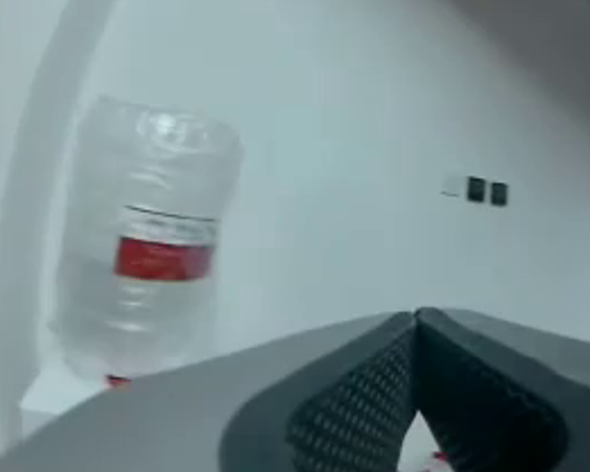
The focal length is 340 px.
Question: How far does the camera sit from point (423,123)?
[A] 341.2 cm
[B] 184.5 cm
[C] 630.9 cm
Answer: B

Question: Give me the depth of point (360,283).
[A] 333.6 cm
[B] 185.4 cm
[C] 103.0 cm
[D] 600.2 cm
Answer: B

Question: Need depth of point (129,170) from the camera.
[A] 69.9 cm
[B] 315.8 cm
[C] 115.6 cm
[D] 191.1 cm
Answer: C

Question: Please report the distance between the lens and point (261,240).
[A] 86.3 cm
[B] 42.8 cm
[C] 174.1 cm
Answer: C

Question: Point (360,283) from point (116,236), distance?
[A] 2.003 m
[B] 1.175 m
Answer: B

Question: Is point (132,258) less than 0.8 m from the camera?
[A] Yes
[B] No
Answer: B

